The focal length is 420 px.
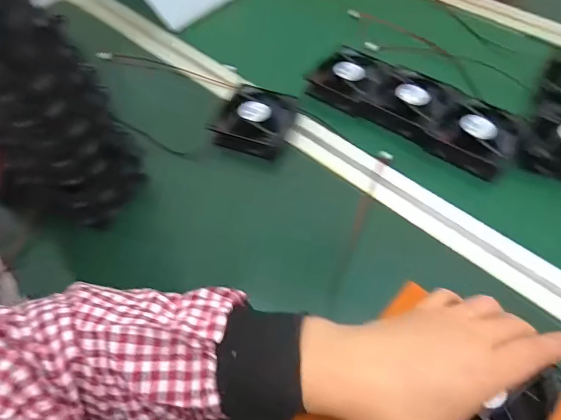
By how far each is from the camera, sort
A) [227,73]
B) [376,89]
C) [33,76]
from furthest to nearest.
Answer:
[227,73]
[376,89]
[33,76]

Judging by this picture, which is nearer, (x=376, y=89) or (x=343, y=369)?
(x=343, y=369)

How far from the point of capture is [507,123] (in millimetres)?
438

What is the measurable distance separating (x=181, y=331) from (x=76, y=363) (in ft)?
0.209

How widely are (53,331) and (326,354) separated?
159mm

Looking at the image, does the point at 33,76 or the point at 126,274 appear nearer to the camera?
the point at 33,76

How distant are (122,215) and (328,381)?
314 mm

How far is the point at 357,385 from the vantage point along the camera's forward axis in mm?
233

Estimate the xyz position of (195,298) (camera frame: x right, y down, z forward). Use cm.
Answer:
(-5.4, 5.6, 26.9)

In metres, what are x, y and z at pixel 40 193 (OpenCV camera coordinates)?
(-0.238, -0.016, 0.413)

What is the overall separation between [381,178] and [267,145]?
0.125m

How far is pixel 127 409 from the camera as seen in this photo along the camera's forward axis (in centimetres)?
24.1

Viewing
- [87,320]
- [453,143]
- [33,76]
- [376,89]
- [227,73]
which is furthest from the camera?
[227,73]

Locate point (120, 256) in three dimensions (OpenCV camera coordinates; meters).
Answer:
(-0.183, 0.053, 0.478)

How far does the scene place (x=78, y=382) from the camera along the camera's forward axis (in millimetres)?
240

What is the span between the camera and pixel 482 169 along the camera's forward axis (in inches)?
16.70

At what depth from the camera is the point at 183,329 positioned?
23.5 cm

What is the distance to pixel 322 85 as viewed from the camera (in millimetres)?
498

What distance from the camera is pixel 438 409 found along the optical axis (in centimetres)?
23.4

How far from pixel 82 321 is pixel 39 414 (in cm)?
5.0

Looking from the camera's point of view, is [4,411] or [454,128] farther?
[454,128]

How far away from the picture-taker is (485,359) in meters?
0.245
